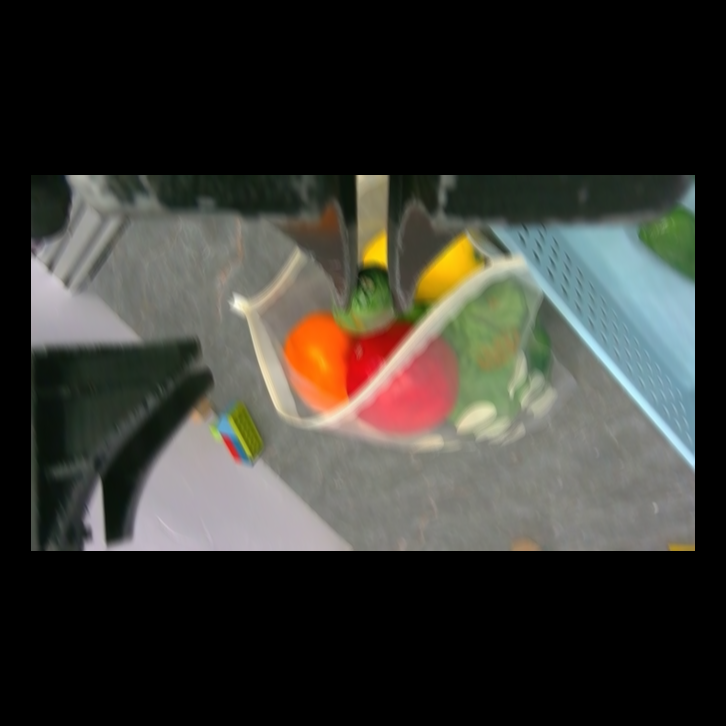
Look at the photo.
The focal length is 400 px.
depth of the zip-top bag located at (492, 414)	28 cm
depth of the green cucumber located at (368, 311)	13 cm
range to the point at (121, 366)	21 cm
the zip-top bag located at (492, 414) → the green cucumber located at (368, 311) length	18 cm
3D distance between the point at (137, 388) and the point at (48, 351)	5 cm
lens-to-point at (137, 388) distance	21 cm
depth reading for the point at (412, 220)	7 cm
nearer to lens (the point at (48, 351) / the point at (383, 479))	the point at (48, 351)
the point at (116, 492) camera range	25 cm
